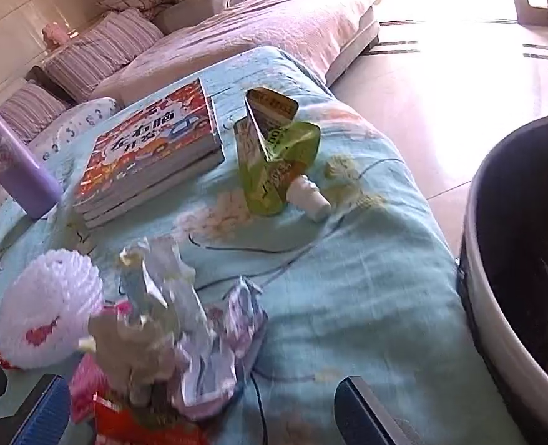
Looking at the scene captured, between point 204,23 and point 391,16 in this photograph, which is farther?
point 391,16

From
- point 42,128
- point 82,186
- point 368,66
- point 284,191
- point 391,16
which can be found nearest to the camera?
point 284,191

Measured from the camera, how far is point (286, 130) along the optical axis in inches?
10.96

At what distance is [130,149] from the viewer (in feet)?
1.262

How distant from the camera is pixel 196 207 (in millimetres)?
300

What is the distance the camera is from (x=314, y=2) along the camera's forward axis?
52.35 inches

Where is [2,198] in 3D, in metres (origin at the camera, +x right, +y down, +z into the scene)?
(-1.087, -0.132, 1.282)

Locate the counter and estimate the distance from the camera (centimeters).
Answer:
(347,269), 19.1 centimeters

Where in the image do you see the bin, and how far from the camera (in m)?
[523,364], 0.103 m

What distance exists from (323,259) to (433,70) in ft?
4.846

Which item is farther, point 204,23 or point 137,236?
point 204,23

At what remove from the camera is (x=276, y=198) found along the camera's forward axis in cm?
26.1

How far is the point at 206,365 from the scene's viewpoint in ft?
0.412

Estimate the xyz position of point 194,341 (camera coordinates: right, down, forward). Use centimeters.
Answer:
(-2.7, 4.2, 12.8)

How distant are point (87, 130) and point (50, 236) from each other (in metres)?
1.330

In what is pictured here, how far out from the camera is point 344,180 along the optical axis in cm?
24.1

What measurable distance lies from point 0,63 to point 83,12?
0.711 m

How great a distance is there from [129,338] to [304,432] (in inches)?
3.16

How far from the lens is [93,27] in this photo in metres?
1.958

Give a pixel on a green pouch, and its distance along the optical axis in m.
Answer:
[269,151], 0.266 m
